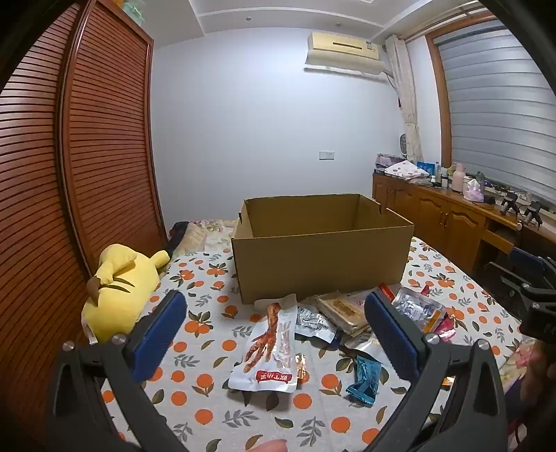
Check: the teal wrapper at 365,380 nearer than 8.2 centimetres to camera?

No

